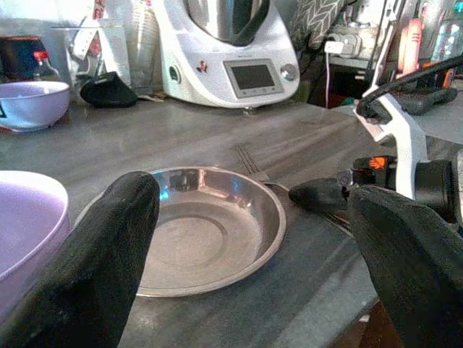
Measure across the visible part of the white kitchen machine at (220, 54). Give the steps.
Actual size ≈ 29.9 cm
Opposite edges: (161, 54), (294, 54)
Size in the image = 294 − 161 = 133 px
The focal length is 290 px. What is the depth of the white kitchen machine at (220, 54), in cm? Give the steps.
Distance = focal length × actual size ÷ size in the image = 290 × 29.9 ÷ 133 = 65.2 cm
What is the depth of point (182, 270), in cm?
21.5
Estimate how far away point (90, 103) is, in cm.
60.3
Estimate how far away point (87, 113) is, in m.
0.575
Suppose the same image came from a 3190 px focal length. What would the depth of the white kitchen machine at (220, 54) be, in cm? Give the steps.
Distance = focal length × actual size ÷ size in the image = 3190 × 29.9 ÷ 133 = 717.2 cm
